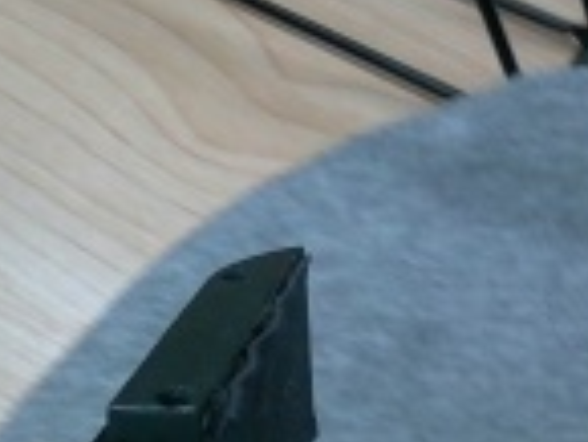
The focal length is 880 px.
* **more remote of the spot at (x=545, y=411) and the spot at (x=66, y=314):** spot at (x=66, y=314)
* **the spot at (x=403, y=318) camera range (metres):** 0.165
* **farther target (the spot at (x=62, y=6), the spot at (x=180, y=212)):** spot at (x=62, y=6)
* **depth order the spot at (x=302, y=233) vs the spot at (x=480, y=30) - farther:** spot at (x=480, y=30)
* **est. distance the spot at (x=480, y=30) to the spot at (x=180, y=212) (metres):** 0.084
* **estimated 3D distance, the spot at (x=403, y=318) to the spot at (x=62, y=6) (metres):** 0.123
* **est. distance the spot at (x=302, y=233) to the spot at (x=66, y=314) (metres):** 0.047
